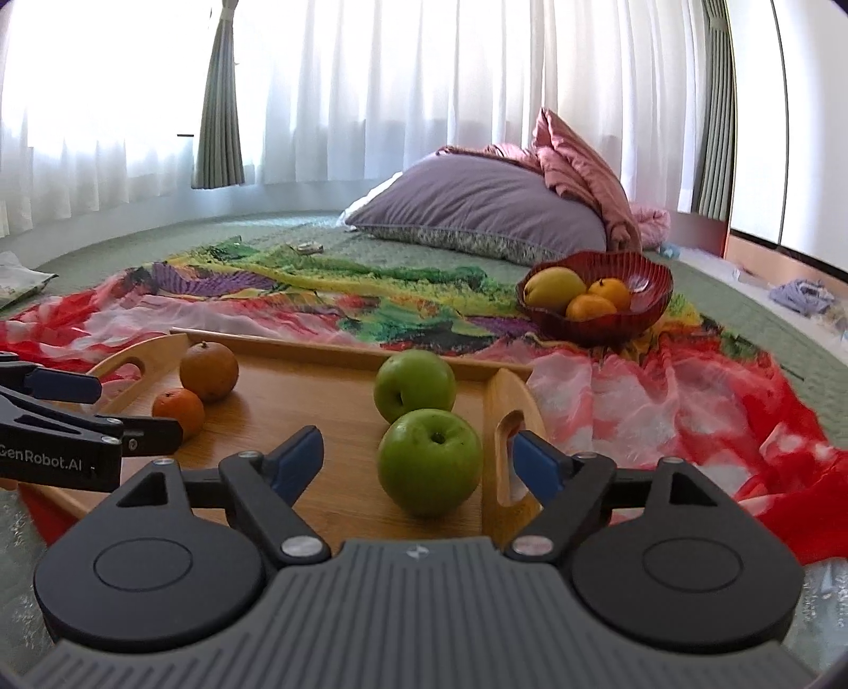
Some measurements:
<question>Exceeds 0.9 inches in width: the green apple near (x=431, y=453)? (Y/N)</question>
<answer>Y</answer>
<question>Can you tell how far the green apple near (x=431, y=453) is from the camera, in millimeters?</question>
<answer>roughly 188 millimeters</answer>
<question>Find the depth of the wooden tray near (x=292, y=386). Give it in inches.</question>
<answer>roughly 12.6 inches</answer>
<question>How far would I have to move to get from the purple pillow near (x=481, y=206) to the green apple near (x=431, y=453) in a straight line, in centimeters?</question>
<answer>roughly 78.5 centimeters</answer>
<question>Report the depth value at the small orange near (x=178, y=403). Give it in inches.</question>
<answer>roughly 9.2 inches</answer>
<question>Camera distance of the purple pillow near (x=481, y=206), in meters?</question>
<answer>roughly 0.873 meters</answer>
